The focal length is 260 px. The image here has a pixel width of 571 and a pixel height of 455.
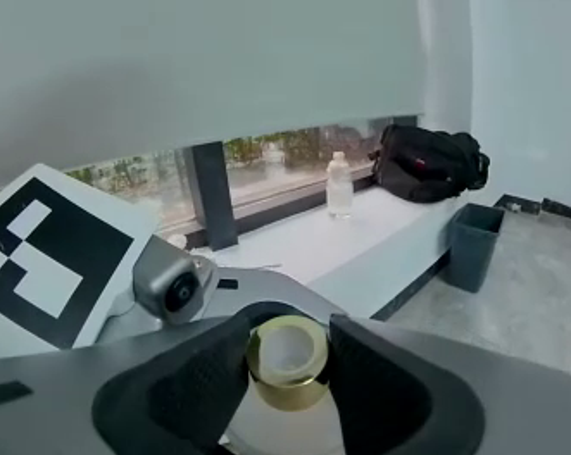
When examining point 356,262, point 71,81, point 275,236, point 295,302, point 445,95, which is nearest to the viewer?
point 295,302

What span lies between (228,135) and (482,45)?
110.5cm

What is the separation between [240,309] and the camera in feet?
0.466

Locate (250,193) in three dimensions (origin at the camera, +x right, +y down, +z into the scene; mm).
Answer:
(-114, -109, 845)

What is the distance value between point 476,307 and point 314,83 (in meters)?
1.032

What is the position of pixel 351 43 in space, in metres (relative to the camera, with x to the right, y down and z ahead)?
(0.198, -0.542, 0.645)

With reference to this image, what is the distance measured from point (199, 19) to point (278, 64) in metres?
0.216

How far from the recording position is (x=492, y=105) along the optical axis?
0.974 m

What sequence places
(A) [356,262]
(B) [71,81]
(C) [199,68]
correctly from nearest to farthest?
(B) [71,81] < (C) [199,68] < (A) [356,262]

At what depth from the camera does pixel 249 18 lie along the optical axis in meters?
0.476

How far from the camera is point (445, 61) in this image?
2.623 feet

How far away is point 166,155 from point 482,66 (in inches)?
48.94

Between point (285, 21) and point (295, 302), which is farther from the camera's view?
point (285, 21)

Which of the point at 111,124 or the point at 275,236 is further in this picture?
the point at 275,236

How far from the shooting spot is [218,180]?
0.637 m

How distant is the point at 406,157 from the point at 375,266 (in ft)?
1.189

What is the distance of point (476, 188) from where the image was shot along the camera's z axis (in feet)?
2.541

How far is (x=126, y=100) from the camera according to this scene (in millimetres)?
420

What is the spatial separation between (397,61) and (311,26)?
406 millimetres

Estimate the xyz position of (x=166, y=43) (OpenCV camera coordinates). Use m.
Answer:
(-0.243, -0.360, 0.414)

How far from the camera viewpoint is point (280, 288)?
15.9 cm

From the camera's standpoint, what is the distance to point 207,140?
0.538 m

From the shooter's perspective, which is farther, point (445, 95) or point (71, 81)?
point (445, 95)
